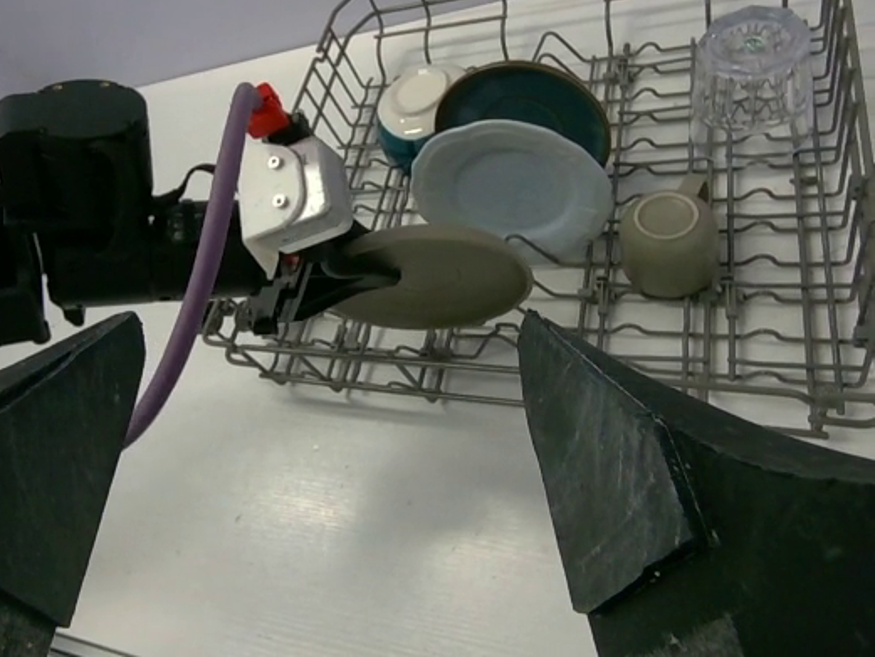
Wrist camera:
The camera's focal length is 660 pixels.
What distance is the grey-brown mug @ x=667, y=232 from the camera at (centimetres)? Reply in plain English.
Close to 43.9 centimetres.
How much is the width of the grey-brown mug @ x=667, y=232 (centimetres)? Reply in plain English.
6.1 centimetres, roughly.
